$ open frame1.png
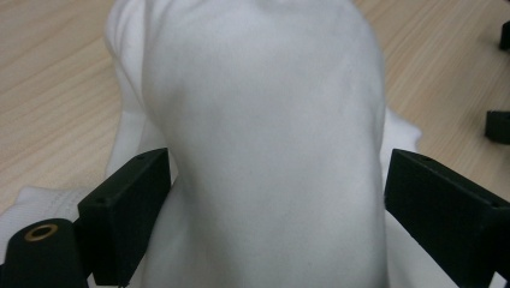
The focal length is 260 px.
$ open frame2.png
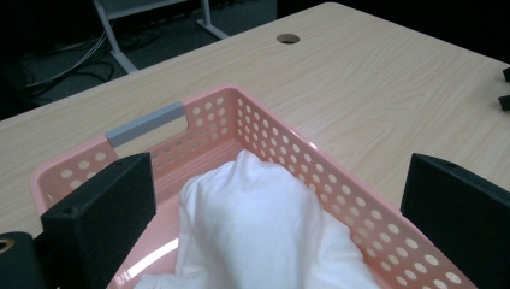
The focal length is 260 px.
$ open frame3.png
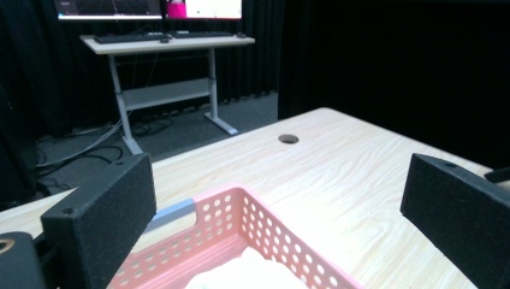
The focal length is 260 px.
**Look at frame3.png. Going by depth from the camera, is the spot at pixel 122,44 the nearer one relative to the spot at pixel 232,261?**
No.

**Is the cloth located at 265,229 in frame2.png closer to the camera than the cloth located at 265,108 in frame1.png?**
No.

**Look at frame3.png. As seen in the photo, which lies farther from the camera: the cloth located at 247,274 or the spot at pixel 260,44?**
The spot at pixel 260,44.

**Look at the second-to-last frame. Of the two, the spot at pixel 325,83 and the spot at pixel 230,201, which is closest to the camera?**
The spot at pixel 230,201.

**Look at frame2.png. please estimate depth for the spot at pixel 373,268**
239 mm.

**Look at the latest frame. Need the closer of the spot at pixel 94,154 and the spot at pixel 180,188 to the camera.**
The spot at pixel 180,188.

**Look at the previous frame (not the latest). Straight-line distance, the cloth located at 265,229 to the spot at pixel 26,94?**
1894 mm.

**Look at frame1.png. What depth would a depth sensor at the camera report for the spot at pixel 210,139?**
65 mm.

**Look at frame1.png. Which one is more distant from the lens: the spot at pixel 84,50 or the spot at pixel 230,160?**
The spot at pixel 84,50.

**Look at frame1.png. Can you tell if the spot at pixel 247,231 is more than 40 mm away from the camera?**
Yes.

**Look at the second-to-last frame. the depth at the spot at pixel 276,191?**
222 mm.

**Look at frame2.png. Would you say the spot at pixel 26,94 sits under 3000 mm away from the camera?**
Yes.

